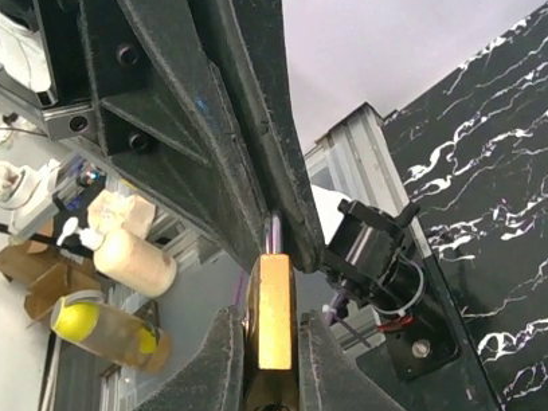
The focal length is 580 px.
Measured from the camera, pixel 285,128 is 16 cm away.
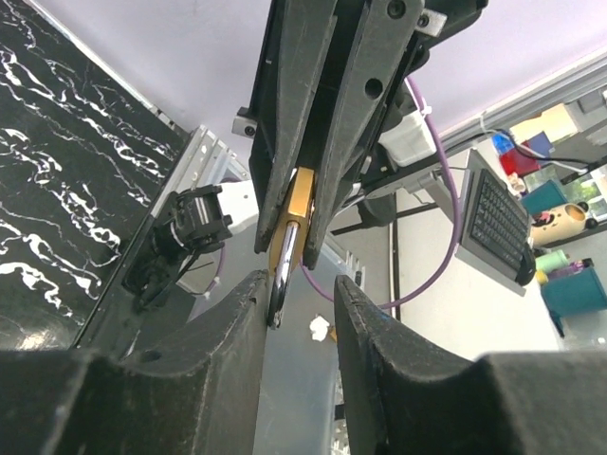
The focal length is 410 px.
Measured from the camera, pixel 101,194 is 60 cm away.
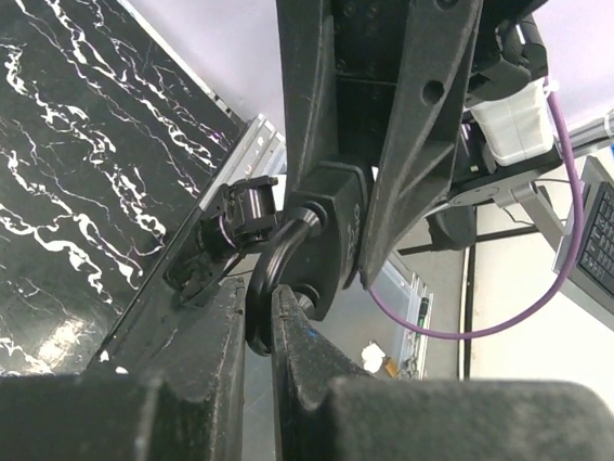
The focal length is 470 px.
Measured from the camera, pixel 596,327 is 241 cm away.
